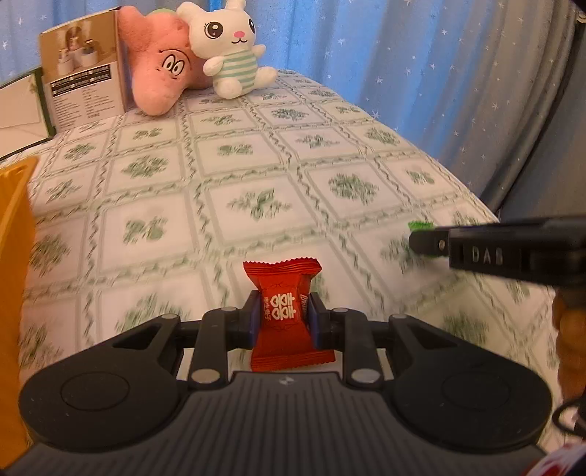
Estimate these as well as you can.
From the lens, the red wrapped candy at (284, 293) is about 137 millimetres away.
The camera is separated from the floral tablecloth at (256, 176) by 259 millimetres.
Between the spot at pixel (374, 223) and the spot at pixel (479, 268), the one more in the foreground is the spot at pixel (479, 268).
